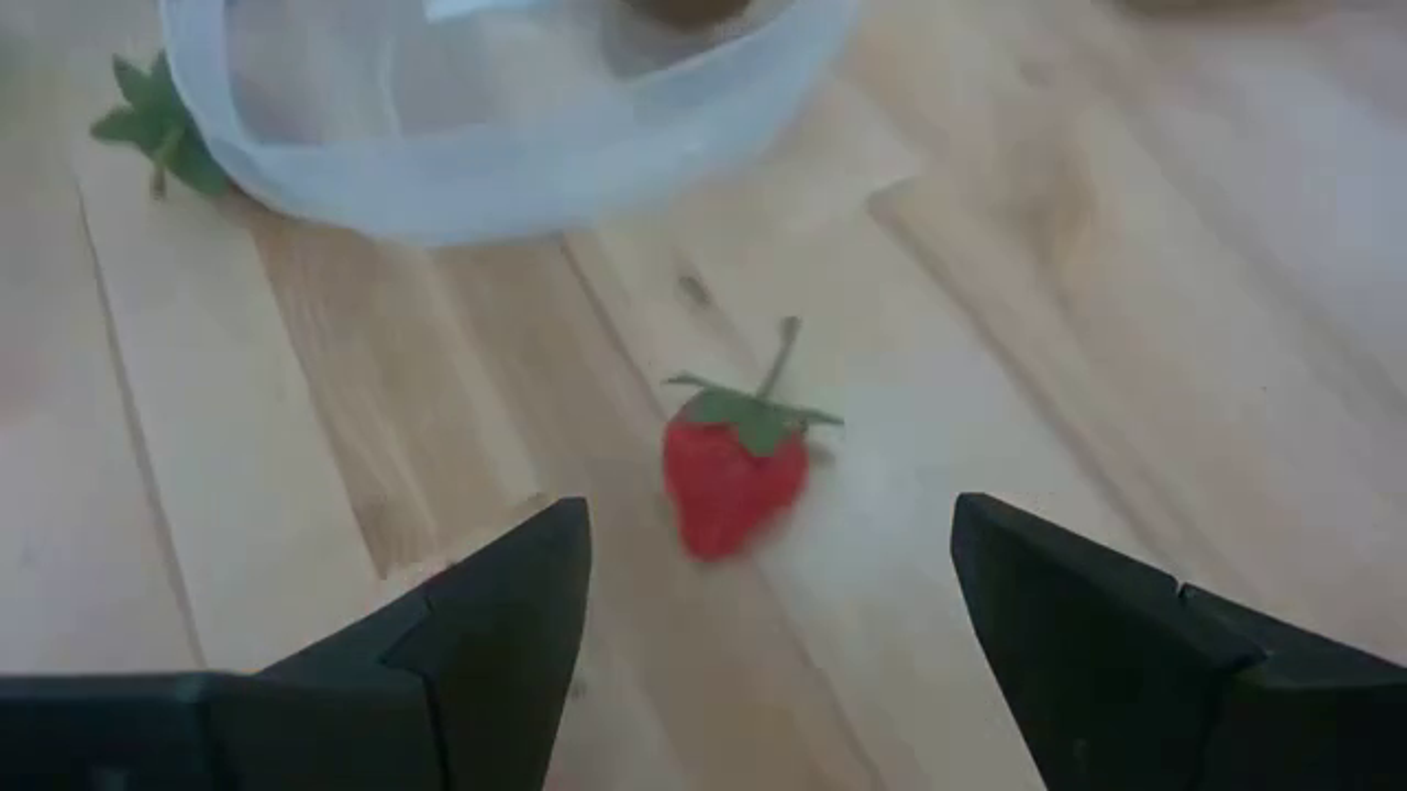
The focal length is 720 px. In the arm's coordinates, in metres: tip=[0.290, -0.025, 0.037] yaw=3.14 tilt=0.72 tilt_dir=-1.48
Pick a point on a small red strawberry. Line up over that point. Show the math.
Small red strawberry: at (733, 475)
Where the gripper would land: (774, 569)
Offset right in the picture ≈ -0.008 m
Offset up in the picture ≈ 0.019 m
Picture right, in the arm's axes = (cos(yaw), sin(yaw)) = (cos(3.14), sin(3.14)) = (-1.000, 0.002)
Picture up, in the arm's axes = (-sin(yaw), cos(yaw)) = (-0.002, -1.000)
Move = offset right * picture right + offset up * picture up = -0.008 * (-1.000, 0.002) + 0.019 * (-0.002, -1.000) = (0.008, -0.019) m
New position = tip + move = (0.290, -0.025) + (0.008, -0.019) = (0.298, -0.044) m
Length of the move = sqrt(0.008^2 + (-0.019)^2) = 0.021 m
Already lined up (within 0.02 m)? 0.021 >= 0.02, so no
